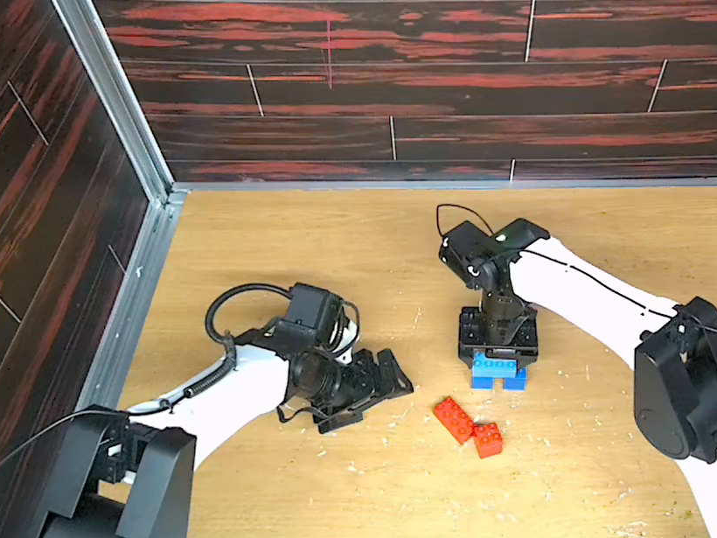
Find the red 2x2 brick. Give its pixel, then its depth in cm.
(490, 440), 87.4 cm
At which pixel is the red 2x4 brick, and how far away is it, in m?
(457, 423), 0.910 m
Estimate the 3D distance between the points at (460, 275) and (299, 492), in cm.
37.4
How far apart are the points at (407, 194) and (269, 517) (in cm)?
61.0
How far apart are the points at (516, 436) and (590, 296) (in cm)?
36.3
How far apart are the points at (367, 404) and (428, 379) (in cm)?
18.6
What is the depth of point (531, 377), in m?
0.975
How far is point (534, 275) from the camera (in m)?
0.672
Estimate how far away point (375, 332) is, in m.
1.032
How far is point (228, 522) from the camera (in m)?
0.848
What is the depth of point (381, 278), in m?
1.094
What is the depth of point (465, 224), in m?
0.822
